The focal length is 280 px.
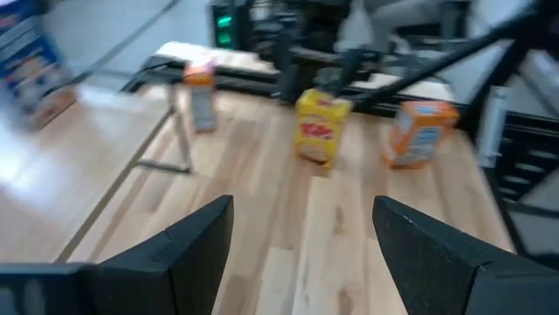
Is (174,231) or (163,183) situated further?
(163,183)

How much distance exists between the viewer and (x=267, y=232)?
41.8 cm

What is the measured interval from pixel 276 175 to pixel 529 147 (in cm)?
55.8

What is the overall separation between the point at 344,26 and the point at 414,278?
40.6cm

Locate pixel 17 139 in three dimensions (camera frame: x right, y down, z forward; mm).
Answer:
(-294, -23, 311)

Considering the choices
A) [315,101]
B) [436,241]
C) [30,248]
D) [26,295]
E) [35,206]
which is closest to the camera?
[26,295]

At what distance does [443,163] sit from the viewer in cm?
54.1

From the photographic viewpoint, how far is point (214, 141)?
54.1 centimetres

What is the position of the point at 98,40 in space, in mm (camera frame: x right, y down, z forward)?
(-1633, -1063, 2500)

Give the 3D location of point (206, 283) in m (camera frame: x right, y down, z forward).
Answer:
(-0.021, 0.035, 0.080)

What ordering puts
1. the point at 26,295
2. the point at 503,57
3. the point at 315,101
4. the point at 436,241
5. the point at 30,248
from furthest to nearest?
the point at 503,57 → the point at 315,101 → the point at 30,248 → the point at 436,241 → the point at 26,295

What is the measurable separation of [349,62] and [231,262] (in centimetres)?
32.1

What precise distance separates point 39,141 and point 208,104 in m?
0.25

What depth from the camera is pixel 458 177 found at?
519mm

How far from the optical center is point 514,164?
638 millimetres

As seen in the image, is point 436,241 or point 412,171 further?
point 412,171

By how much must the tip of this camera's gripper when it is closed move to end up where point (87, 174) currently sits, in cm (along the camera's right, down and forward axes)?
(-20.8, -0.4, 17.7)

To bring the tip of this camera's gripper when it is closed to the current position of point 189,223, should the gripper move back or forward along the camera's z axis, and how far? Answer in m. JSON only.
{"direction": "back", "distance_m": 0.030}

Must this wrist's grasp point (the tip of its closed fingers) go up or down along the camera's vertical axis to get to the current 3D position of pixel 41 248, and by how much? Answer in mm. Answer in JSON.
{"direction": "down", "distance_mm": 54}

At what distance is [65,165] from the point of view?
0.29 meters

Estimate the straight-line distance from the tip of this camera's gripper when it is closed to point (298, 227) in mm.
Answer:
329

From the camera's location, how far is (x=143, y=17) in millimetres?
2875

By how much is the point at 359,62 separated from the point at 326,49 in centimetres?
5.3

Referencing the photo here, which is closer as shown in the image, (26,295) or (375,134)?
(26,295)

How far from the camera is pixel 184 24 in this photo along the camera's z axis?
9.356ft

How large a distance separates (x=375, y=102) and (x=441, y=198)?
24.0 cm

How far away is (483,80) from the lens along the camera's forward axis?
0.54 metres
